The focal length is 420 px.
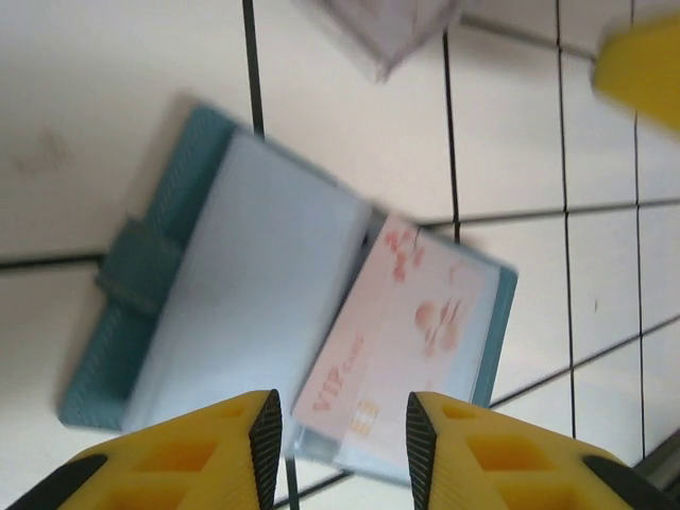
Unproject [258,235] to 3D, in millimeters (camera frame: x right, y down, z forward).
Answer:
(-27, -7, 141)

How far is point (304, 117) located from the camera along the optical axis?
0.161m

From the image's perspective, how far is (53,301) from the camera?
0.119 m

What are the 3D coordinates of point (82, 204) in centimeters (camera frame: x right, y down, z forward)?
(-7.5, -1.5, 12.2)

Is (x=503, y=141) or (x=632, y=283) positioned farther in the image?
(x=632, y=283)

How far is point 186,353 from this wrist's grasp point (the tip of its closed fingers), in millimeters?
61

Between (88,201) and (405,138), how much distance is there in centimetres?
12.8

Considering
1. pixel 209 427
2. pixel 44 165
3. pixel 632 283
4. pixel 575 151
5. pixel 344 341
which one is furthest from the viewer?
pixel 632 283

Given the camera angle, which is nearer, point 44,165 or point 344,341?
point 44,165

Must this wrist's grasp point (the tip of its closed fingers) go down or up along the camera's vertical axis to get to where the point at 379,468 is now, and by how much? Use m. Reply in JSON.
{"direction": "down", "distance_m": 0.048}

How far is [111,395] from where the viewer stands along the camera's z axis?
0.403ft

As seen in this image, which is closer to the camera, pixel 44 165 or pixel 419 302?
pixel 44 165

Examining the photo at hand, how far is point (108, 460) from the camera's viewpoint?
63 millimetres

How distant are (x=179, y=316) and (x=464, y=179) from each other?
0.150 metres

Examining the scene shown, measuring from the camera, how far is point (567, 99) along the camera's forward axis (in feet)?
0.852

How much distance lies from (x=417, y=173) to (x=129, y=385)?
0.466ft

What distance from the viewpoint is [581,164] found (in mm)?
270

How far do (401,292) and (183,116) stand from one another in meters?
0.102

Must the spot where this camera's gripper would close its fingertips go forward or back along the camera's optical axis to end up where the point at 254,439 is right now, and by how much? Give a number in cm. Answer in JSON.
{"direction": "back", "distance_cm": 2.0}

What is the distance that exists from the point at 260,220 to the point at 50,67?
73 millimetres

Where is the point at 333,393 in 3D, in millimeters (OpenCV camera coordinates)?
(-2, 50, 154)

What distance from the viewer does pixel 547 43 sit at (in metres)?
0.247

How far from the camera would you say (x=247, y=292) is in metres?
0.140

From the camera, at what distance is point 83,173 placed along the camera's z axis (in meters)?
0.122

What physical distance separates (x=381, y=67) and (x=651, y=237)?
0.923 ft

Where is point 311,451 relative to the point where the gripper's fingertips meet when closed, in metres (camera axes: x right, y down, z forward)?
(-0.011, 0.036, 0.059)

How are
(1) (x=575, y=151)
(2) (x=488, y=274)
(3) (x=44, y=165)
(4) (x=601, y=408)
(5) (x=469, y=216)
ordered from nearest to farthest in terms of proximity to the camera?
(3) (x=44, y=165) < (2) (x=488, y=274) < (5) (x=469, y=216) < (1) (x=575, y=151) < (4) (x=601, y=408)
